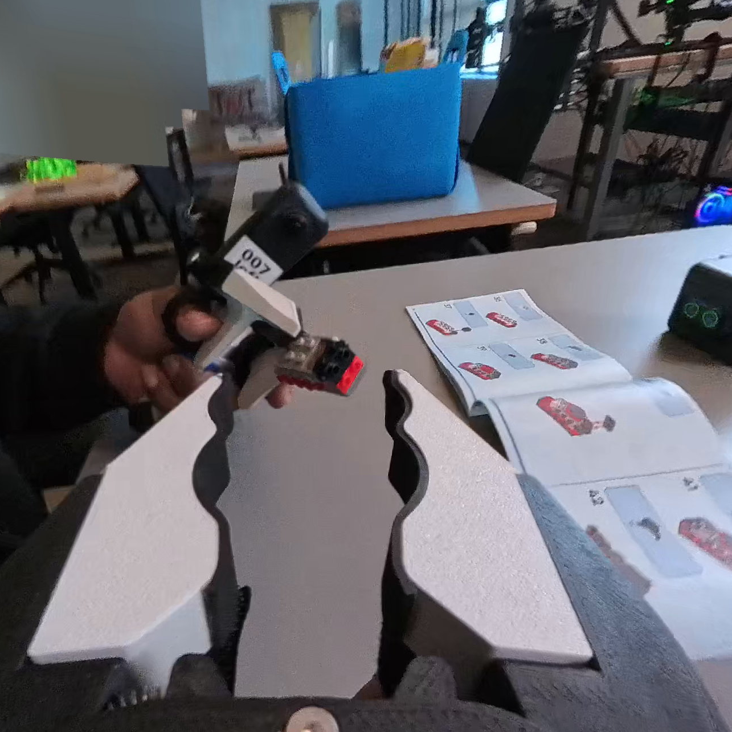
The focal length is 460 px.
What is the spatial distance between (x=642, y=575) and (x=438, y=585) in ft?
0.723

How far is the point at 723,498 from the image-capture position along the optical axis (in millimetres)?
276

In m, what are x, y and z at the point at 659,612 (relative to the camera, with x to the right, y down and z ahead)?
(0.136, 0.118, 0.219)

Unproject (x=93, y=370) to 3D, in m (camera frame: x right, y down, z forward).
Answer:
(-0.198, 0.005, 0.312)

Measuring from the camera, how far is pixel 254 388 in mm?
272

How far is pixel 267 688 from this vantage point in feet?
0.603

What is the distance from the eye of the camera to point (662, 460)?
29.2 cm

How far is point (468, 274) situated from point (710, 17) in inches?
100.97

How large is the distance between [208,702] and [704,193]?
2913 millimetres

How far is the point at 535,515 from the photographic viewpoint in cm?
8.7

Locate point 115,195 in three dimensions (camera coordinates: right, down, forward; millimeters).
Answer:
(-1249, -816, 2251)

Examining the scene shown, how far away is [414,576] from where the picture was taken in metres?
0.071

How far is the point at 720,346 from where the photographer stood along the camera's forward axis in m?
0.405

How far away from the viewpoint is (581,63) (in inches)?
97.28

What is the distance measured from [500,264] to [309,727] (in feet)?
1.994

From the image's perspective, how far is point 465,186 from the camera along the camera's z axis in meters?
1.340
